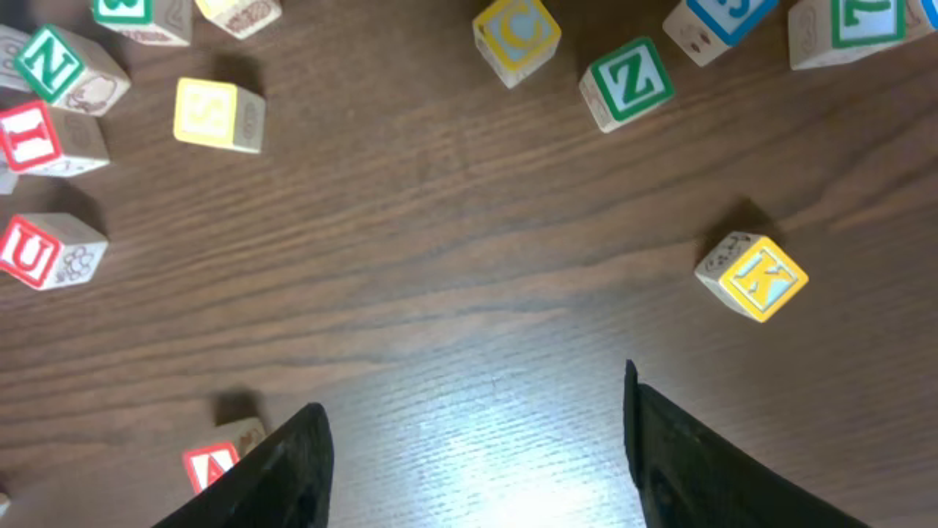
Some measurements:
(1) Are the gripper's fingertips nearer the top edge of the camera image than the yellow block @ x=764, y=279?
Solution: no
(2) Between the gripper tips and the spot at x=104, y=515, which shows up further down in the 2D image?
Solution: the spot at x=104, y=515
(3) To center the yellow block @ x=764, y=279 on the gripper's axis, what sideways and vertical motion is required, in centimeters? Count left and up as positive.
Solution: -13.8, -2.7
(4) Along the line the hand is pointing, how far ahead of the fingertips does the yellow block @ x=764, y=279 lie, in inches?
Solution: 4.9
